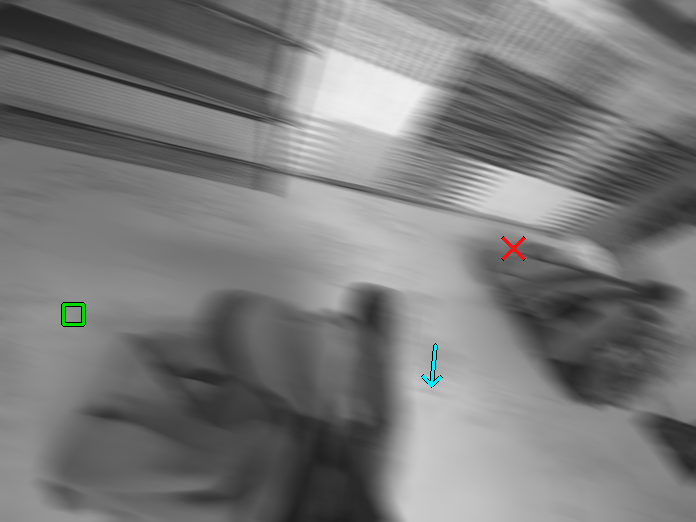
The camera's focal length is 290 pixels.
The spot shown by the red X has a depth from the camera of 65.3 centimeters.
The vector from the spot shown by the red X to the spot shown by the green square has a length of 74.1 centimeters.
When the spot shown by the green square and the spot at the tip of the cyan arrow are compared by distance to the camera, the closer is the spot shown by the green square.
